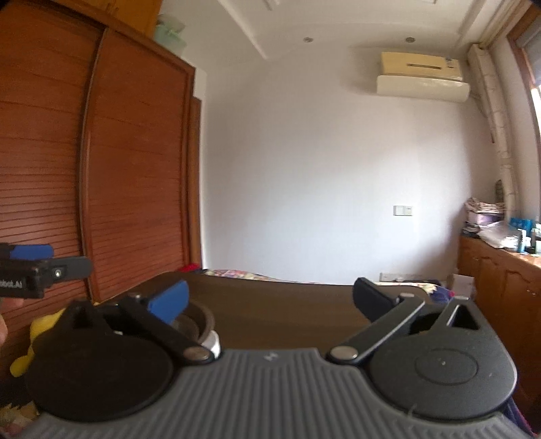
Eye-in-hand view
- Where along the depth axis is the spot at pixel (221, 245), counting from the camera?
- It's about 2428 mm away.
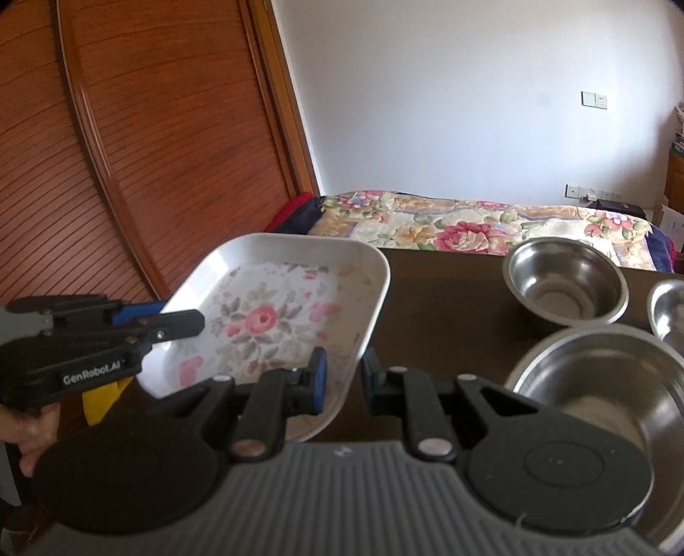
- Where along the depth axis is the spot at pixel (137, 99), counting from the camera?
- It's about 580 mm away.
